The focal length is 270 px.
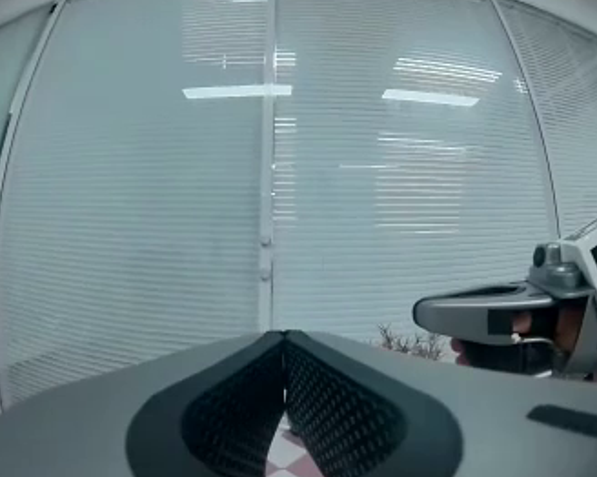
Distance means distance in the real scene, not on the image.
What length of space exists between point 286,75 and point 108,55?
74.2 cm

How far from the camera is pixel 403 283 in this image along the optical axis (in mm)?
807

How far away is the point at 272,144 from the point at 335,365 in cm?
79.4

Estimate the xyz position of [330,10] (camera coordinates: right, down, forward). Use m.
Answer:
(0.139, -0.895, 0.866)

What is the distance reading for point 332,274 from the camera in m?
0.797

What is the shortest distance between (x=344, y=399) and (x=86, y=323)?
99.2 cm

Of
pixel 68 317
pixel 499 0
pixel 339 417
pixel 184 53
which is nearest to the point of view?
pixel 339 417

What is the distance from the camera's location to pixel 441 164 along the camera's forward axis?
841 millimetres

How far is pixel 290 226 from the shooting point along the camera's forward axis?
799mm

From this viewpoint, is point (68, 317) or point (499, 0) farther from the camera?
point (499, 0)

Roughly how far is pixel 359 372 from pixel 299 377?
31 millimetres

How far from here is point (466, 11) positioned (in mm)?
911

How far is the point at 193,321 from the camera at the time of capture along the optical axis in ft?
2.519

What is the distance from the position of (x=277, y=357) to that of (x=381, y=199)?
77.9 centimetres

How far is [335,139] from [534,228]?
80.4cm

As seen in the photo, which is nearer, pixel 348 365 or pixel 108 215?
pixel 348 365

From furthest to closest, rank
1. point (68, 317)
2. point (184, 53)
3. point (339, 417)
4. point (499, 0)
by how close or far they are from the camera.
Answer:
point (499, 0) > point (184, 53) > point (68, 317) > point (339, 417)

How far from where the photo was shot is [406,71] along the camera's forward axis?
0.861 meters

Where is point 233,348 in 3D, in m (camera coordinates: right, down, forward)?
(-0.024, 0.042, 0.100)

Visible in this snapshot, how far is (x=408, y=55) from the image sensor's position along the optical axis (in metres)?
0.868

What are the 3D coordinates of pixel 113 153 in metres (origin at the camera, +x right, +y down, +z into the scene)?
(-0.625, -0.274, 0.785)

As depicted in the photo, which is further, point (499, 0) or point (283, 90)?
point (499, 0)

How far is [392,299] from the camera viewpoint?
0.802 m
